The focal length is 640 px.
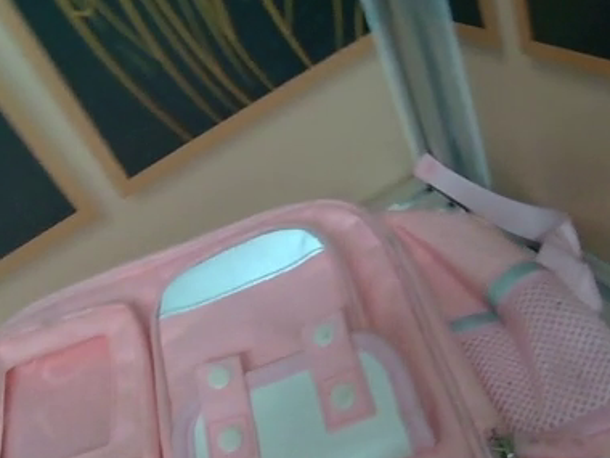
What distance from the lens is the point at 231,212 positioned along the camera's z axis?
492 mm

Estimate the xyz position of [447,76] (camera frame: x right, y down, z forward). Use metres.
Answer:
(0.103, -0.111, 0.483)

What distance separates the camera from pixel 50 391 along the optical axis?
354 millimetres

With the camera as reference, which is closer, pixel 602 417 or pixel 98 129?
pixel 602 417

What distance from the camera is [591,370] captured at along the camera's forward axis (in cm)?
27.6

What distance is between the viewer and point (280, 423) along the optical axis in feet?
0.96

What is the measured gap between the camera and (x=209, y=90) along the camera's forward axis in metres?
0.45

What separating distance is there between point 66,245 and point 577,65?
1.140 feet

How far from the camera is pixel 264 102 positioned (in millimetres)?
470

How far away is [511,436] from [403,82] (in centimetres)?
30.8

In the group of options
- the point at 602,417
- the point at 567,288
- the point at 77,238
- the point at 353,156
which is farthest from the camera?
the point at 353,156

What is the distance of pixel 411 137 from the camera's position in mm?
533

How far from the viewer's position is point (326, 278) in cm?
34.8

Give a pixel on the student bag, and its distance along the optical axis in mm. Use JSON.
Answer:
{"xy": [270, 428], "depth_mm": 291}

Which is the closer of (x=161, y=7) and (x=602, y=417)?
(x=602, y=417)

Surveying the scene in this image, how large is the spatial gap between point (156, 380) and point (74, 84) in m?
0.20

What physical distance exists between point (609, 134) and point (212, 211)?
0.27 meters

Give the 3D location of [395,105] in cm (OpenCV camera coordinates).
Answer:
(7.1, -9.7, 51.7)
